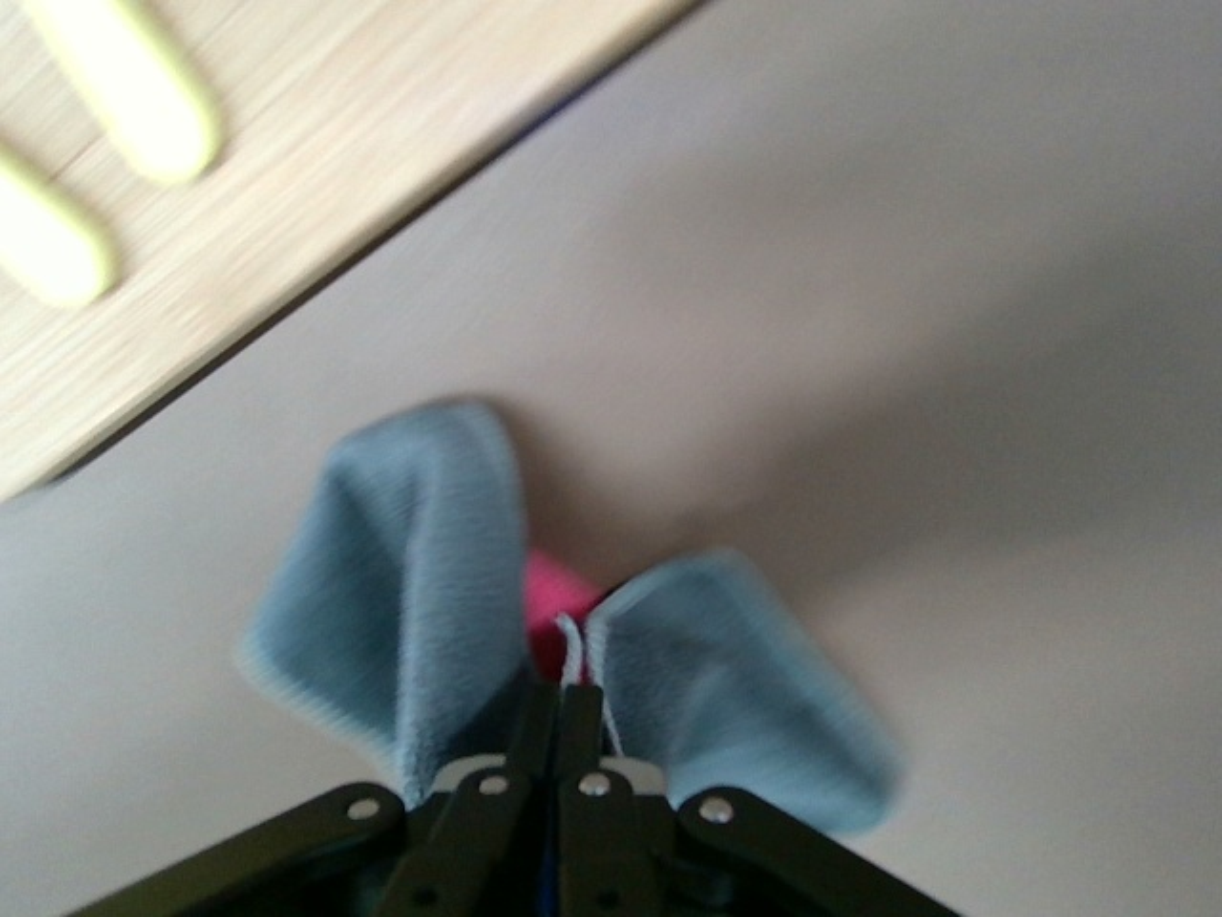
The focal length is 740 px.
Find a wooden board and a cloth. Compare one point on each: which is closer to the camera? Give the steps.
Wooden board: pixel (363, 104), depth ≈ 17.5 cm
Cloth: pixel (694, 648), depth ≈ 21.3 cm
Comparison: 17.5 < 21.3
Answer: wooden board
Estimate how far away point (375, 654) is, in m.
0.212
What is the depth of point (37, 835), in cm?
29.8
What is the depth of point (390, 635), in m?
0.215
